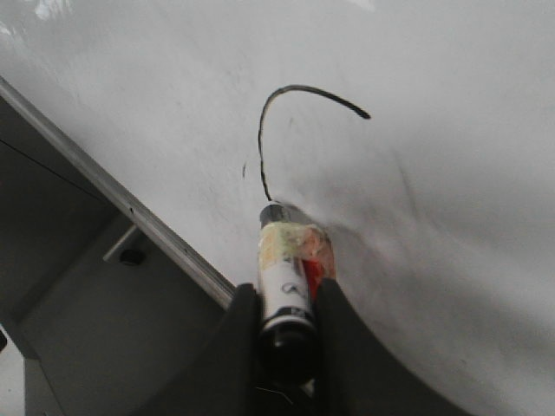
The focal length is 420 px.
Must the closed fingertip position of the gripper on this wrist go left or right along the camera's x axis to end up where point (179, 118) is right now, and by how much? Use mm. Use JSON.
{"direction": "left", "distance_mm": 62}

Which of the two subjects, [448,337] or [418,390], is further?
[448,337]

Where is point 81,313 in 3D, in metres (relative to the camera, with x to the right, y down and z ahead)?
(-0.619, 0.354, 1.325)

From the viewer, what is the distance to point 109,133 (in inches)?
12.60

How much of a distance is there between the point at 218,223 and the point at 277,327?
0.180 meters

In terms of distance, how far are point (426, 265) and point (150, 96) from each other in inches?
7.64

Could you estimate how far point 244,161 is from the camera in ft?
0.767

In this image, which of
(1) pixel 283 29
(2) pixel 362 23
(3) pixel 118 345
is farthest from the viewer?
(3) pixel 118 345

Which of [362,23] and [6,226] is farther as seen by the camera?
[6,226]

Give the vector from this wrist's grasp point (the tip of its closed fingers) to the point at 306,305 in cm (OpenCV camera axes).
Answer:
(0.5, -0.8, -2.0)

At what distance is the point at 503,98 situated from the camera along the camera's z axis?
145mm

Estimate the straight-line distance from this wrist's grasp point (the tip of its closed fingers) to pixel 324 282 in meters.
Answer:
0.017

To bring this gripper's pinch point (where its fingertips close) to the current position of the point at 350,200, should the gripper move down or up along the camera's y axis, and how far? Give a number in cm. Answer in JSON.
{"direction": "up", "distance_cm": 3.1}

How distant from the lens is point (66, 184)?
116.9 centimetres

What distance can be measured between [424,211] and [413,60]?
0.196 ft

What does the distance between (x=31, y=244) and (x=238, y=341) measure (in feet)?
4.427

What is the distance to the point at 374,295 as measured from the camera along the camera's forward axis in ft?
0.672

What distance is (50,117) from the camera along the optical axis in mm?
382

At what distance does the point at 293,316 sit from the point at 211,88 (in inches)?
6.68

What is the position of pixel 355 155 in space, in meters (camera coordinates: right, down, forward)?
(0.033, -0.019, 0.187)

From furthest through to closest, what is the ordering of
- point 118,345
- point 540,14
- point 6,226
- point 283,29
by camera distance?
1. point 118,345
2. point 6,226
3. point 283,29
4. point 540,14

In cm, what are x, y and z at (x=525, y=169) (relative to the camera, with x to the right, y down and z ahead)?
(8.4, -1.0, 14.8)

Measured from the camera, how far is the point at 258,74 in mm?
208

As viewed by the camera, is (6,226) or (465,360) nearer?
(465,360)

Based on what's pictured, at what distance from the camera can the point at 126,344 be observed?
4.096 feet

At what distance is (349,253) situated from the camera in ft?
0.675

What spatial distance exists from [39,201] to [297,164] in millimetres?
1145
